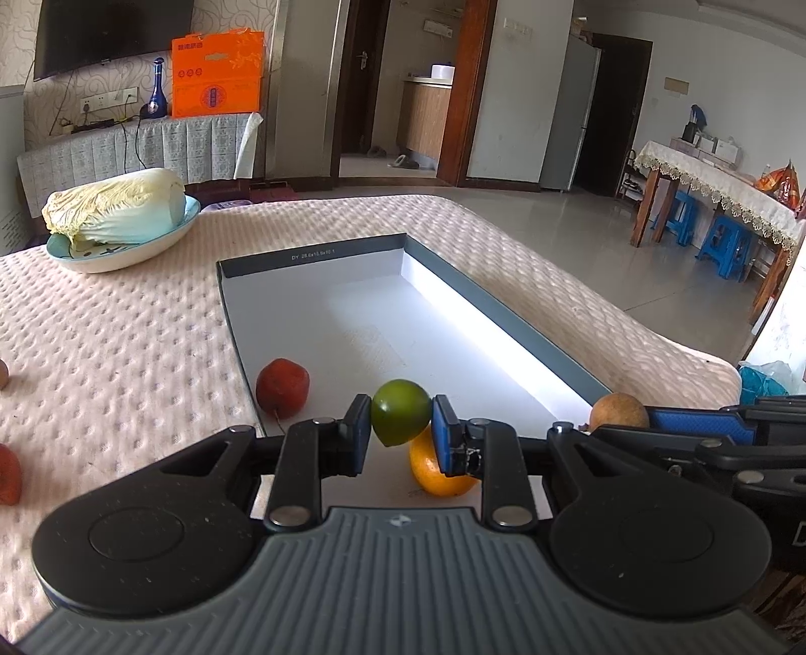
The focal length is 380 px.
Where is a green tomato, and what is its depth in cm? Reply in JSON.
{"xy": [401, 403], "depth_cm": 14.4}
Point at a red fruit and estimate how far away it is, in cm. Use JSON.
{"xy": [283, 383], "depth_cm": 19.1}
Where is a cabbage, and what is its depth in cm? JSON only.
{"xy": [132, 208], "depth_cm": 30.7}
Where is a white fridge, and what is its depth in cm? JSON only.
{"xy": [580, 69], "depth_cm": 245.8}
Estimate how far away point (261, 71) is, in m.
1.258
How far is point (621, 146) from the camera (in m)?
3.294
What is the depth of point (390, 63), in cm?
292.4
